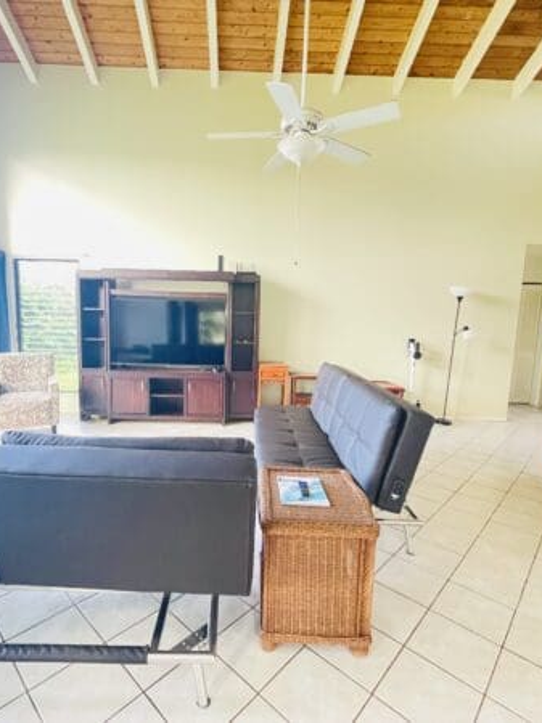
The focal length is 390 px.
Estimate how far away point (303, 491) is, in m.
1.707
